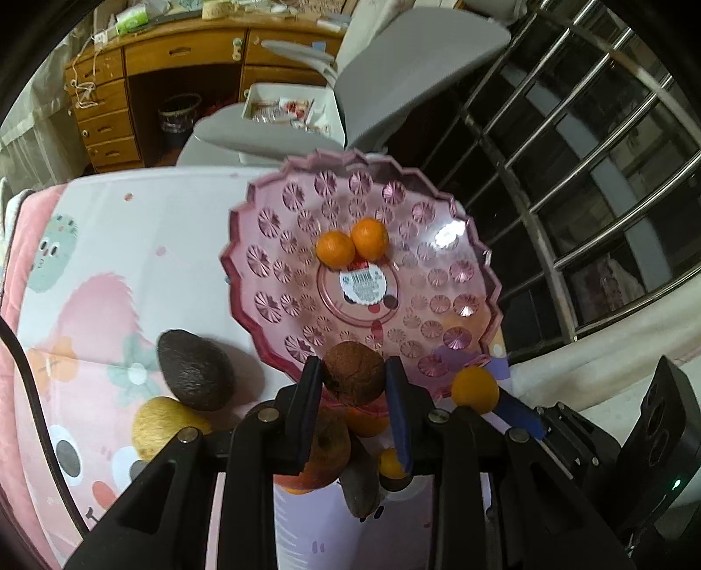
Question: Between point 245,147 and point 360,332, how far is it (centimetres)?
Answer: 29 centimetres

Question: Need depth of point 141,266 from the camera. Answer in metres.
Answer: 0.22 metres

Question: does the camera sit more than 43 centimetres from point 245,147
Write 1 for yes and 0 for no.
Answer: 0

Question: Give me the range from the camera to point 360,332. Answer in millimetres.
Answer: 271 millimetres

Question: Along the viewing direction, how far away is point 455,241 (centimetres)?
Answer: 30 centimetres

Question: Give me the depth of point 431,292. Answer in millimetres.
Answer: 299 millimetres

